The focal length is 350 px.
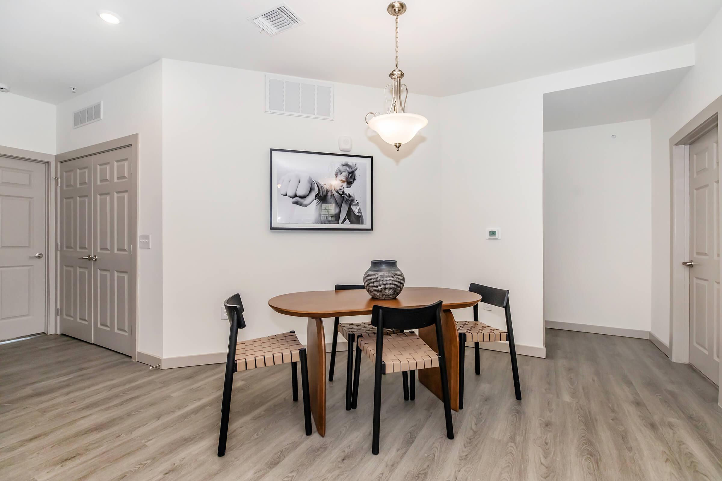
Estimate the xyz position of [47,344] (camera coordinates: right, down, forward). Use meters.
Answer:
(-3.28, 1.09, 3.67)

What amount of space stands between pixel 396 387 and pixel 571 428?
1120 mm

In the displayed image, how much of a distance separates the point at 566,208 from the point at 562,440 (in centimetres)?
316

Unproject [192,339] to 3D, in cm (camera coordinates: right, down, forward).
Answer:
(-149, 88, 310)

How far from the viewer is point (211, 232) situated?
3.15m

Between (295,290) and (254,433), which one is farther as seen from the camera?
(295,290)

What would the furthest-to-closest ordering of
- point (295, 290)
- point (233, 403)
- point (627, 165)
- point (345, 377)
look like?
point (627, 165)
point (295, 290)
point (345, 377)
point (233, 403)

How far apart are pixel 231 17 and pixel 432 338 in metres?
2.66

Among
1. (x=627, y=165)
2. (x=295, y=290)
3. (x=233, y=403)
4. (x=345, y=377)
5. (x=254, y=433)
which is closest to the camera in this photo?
(x=254, y=433)

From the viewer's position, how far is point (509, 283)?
137 inches

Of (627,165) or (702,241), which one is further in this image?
(627,165)

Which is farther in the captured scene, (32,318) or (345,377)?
(32,318)

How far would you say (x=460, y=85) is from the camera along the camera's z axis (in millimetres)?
3557

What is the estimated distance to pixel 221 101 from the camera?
3180 mm

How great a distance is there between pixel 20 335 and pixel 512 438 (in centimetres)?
499

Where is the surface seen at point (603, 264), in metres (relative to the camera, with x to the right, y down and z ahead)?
(2.88, 0.28, 4.16)

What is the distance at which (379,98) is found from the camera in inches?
143

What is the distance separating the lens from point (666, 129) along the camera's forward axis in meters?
3.43

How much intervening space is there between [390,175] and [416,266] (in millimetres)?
1011

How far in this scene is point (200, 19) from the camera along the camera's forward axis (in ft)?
8.23

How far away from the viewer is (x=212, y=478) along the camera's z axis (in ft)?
5.36

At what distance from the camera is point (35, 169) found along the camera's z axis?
398 cm

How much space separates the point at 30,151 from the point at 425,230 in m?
4.42
